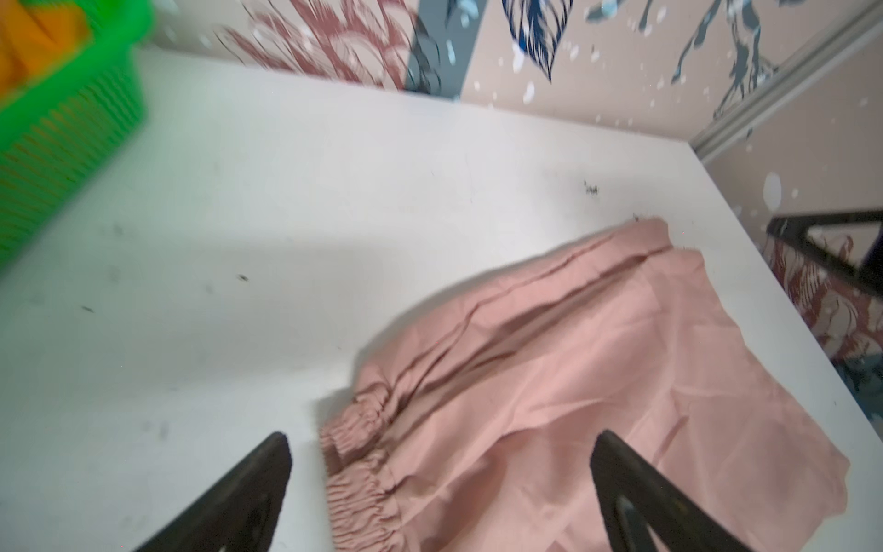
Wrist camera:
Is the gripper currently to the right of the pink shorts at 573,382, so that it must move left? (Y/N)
N.
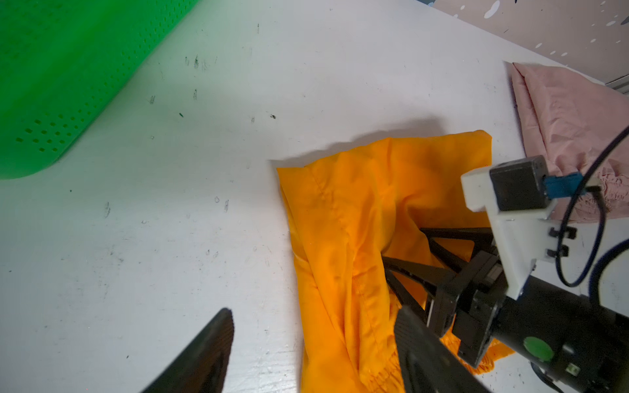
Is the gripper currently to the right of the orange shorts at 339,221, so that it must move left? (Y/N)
N.
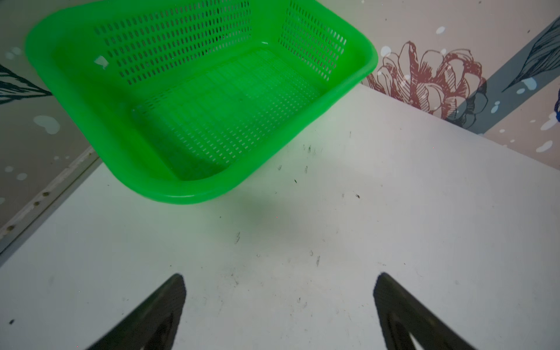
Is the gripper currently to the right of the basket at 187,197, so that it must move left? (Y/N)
Y.
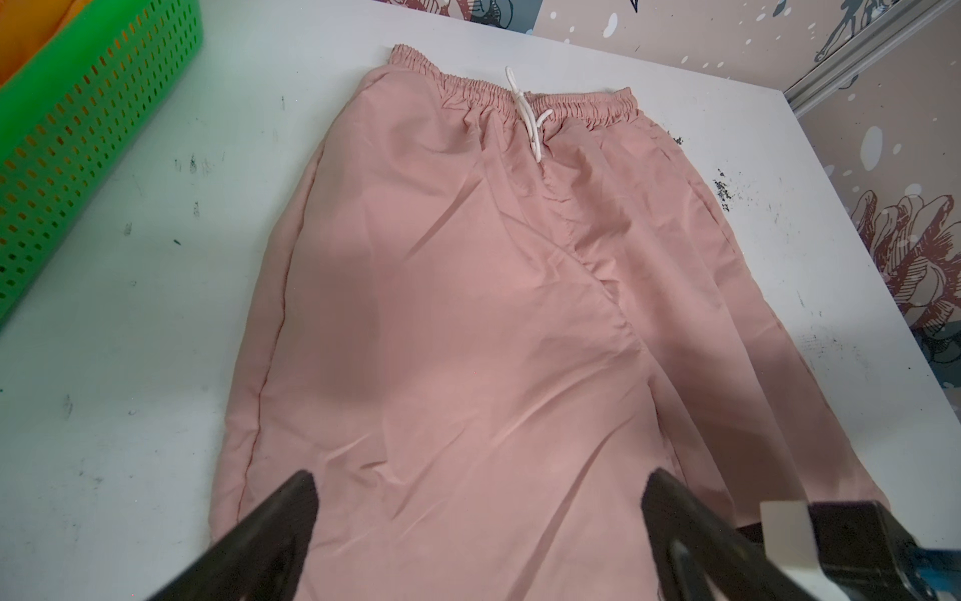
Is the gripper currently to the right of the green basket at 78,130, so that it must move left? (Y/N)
Y.
